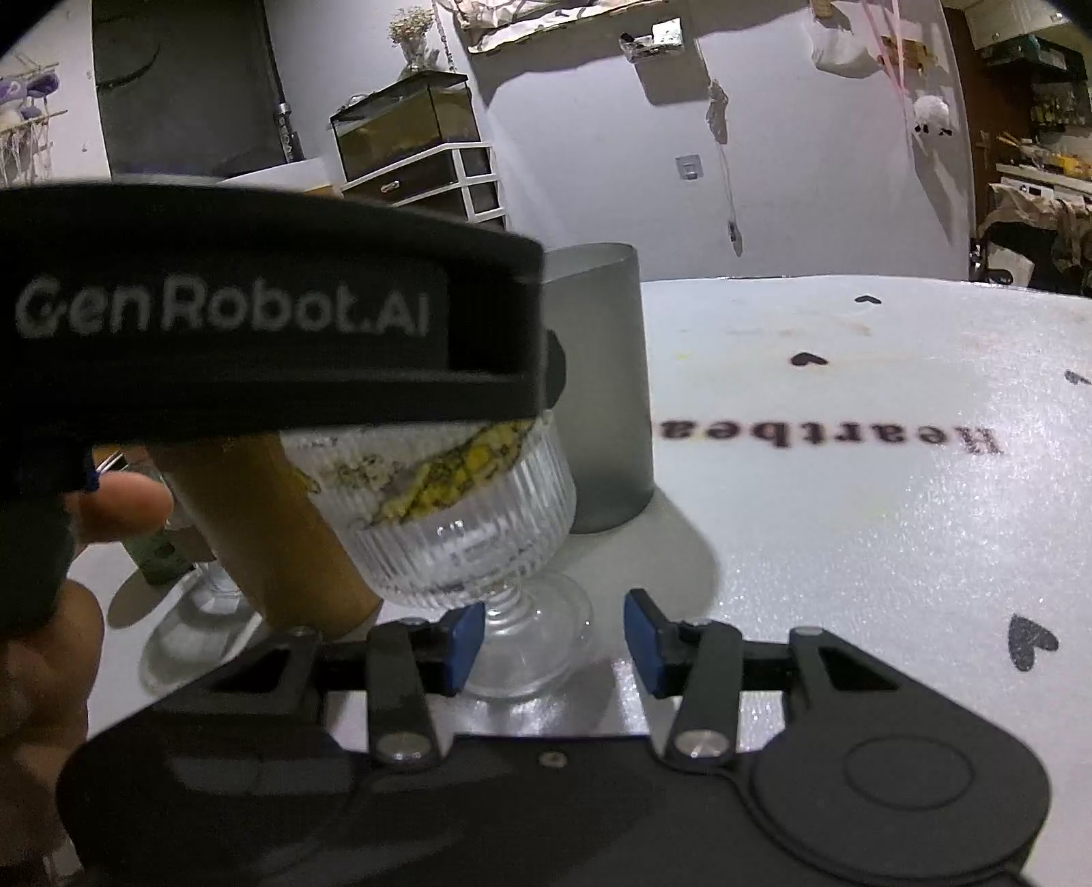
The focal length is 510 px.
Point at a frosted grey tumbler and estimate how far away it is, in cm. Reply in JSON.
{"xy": [593, 312], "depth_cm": 17.1}
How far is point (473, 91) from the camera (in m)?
0.988
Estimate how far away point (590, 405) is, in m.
0.192
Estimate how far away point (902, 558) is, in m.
0.165
